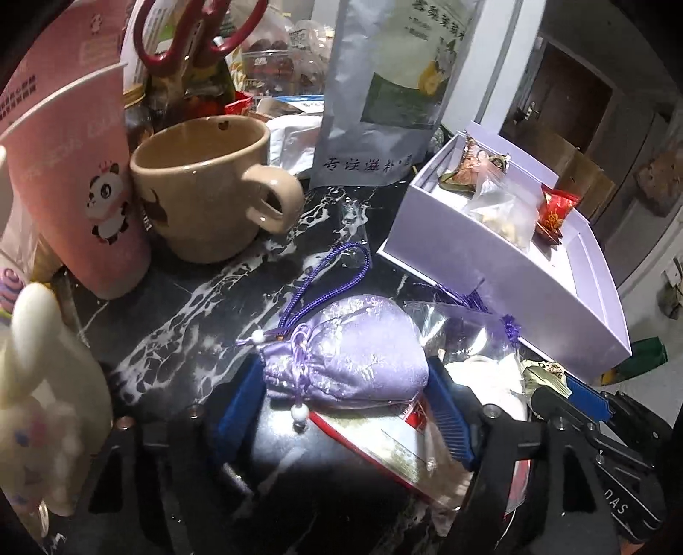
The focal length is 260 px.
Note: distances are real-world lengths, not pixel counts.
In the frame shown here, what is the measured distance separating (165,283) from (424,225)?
6.47 inches

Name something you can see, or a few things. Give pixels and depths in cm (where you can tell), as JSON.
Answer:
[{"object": "lilac satin drawstring pouch", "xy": [350, 359], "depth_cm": 9.7}, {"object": "beige mug", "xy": [205, 187], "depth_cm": 10.5}, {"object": "tall silver tea pouch", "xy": [385, 85], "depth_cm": 15.7}, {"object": "red-edged packet", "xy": [385, 443], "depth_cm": 10.4}, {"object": "white bunny toy", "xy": [38, 384]}, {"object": "black marble table", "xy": [192, 308], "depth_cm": 13.5}]

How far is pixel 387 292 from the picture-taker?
0.165 m

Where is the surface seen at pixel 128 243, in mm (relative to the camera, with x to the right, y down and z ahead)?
(-122, -26, 113)

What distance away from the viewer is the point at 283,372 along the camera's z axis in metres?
0.101

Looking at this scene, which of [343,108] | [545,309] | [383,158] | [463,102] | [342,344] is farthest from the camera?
[463,102]

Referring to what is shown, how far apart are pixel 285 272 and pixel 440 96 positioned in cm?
23.1

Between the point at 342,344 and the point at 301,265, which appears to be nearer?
the point at 342,344

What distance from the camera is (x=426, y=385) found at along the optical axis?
10.4cm

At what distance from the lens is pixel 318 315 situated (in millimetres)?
116

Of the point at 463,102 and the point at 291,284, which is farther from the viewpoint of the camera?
the point at 463,102

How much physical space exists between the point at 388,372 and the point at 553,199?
300 mm

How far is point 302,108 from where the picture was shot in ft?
0.626

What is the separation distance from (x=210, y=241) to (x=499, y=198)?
0.240 metres

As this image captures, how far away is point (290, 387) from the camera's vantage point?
10.1 cm

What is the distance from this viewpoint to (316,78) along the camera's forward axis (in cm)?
25.7

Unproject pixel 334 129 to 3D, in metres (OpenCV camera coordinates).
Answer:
(-0.004, -0.124, 0.177)

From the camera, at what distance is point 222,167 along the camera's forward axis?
10.1 centimetres
